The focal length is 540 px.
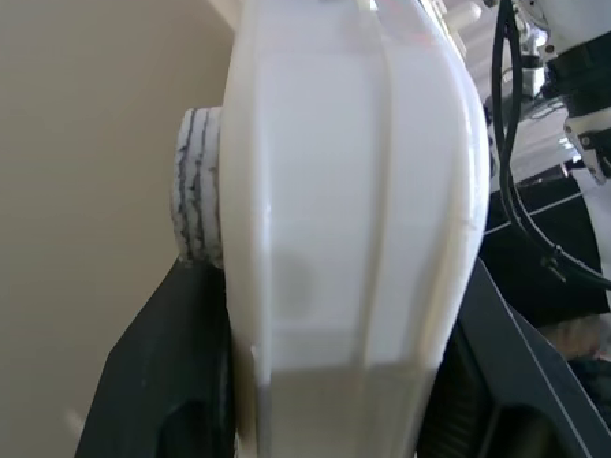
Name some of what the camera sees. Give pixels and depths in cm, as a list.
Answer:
- box [341,213]: 5.7 cm

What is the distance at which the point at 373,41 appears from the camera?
0.063m

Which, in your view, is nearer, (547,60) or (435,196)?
(435,196)

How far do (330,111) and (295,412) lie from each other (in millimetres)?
37

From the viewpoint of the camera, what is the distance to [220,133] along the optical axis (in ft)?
0.204

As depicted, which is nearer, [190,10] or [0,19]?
[0,19]

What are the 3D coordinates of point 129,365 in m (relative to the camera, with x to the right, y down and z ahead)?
(-0.021, 0.016, 0.063)

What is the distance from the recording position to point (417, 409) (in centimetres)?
6.9

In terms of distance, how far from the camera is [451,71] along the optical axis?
6.1 centimetres

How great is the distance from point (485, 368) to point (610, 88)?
0.992ft

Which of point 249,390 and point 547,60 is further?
point 547,60

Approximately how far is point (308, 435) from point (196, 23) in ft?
0.482

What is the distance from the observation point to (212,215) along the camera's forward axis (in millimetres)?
67

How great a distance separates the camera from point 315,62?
6.0 centimetres

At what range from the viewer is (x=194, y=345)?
0.208 ft

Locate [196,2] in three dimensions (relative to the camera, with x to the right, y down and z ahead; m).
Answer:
(-0.038, -0.079, 0.180)

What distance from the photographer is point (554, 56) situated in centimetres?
31.4

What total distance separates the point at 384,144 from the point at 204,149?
2.3 cm
